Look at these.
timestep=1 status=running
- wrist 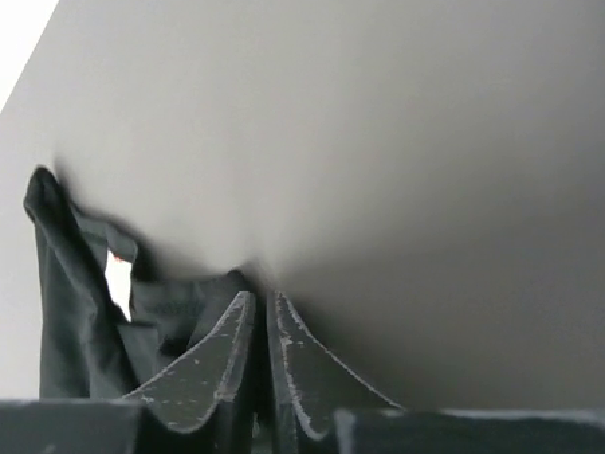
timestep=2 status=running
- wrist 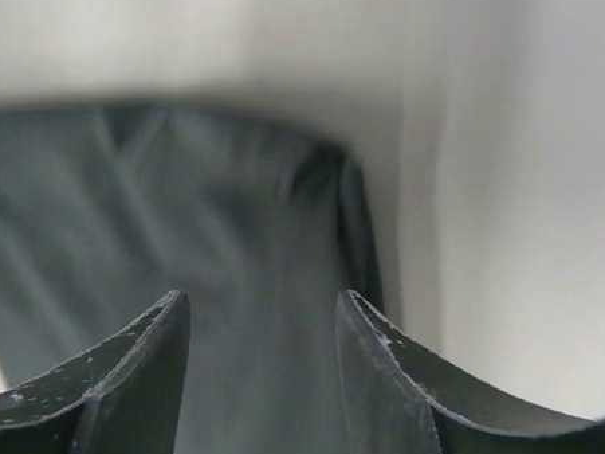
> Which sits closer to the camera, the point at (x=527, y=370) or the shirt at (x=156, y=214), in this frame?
The point at (x=527, y=370).
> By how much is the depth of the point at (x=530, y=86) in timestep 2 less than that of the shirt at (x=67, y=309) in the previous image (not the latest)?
9.8 centimeters.
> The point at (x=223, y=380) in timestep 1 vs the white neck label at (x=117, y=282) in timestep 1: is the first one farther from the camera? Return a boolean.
False
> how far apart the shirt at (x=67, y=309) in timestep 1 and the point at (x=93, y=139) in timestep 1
9.5 centimeters.
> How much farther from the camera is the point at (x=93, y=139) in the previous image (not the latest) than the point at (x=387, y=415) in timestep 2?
16.1 centimeters.
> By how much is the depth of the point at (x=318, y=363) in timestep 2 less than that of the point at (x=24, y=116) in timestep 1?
10.6 centimeters.
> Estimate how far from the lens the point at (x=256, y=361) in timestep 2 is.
24.4 centimeters.
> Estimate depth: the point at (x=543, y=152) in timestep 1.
9.7 centimeters.
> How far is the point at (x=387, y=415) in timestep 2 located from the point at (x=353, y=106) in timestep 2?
14.0 centimeters.
